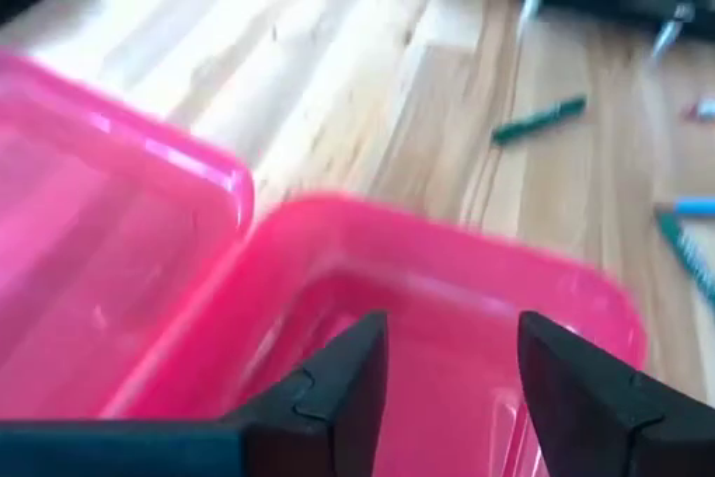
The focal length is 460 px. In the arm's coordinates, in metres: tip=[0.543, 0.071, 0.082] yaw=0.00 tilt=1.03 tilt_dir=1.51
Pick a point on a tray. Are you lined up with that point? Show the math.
Tray: at (429, 302)
Going straight down, the gripper lands at: (426, 428)
Gap right in the picture ~ 0.000 m
Gap up in the picture ~ 0.048 m
Picture right, in the arm's axes = (cos(yaw), sin(yaw)) = (cos(0.00), sin(0.00)) = (1.000, 0.000)
Picture up, in the arm's axes = (-sin(yaw), cos(yaw)) = (0.000, 1.000)
Move = gap right * picture right + gap up * picture up = 0.000 * (1.000, 0.000) + 0.048 * (0.000, 1.000) = (0.000, 0.048) m
Goal = tip + move = (0.543, 0.071) + (0.000, 0.048) = (0.543, 0.119) m
Distance to move = sqrt(0.000**2 + 0.048**2) = 0.048 m
Lined up (within 0.02 m)? 0.048 >= 0.02, so no
